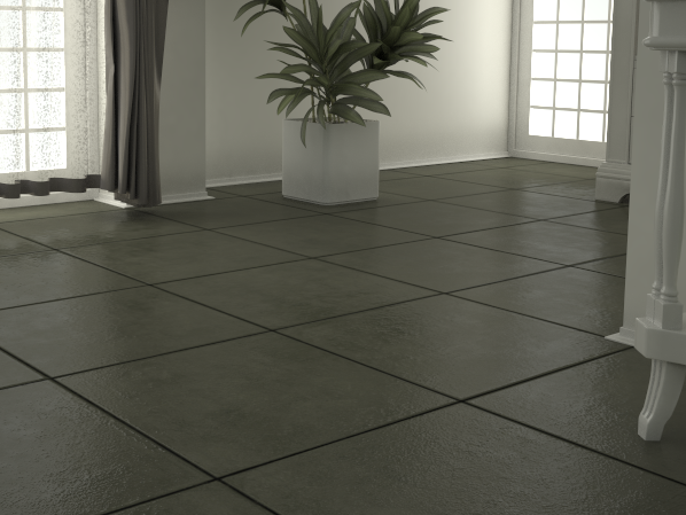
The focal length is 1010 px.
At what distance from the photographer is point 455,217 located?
414 centimetres

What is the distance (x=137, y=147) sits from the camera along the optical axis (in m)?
3.86

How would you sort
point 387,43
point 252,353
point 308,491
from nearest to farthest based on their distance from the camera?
point 308,491 → point 252,353 → point 387,43

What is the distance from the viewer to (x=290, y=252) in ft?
11.2

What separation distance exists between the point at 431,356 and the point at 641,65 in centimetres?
83

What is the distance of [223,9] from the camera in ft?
15.6

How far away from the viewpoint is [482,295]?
2.90m

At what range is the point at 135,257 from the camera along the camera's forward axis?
3.29 m

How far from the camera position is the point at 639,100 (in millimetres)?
2372

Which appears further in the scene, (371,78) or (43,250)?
(371,78)

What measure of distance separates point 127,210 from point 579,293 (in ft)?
6.59

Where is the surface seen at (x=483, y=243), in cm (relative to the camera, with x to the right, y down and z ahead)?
(50, -5, 362)

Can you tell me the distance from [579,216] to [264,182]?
1596mm

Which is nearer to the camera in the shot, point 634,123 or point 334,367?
point 334,367

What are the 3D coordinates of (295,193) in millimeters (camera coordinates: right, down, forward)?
(-212, -286, 4506)

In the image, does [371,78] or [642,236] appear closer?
[642,236]

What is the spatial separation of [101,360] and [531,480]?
3.31 ft

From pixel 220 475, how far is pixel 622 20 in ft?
11.2

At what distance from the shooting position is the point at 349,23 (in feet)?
14.1

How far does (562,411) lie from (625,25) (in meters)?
2.89

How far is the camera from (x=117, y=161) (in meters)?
3.92

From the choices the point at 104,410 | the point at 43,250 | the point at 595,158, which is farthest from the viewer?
the point at 595,158

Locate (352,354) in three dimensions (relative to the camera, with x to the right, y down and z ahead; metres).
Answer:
(0.02, 0.22, 2.33)
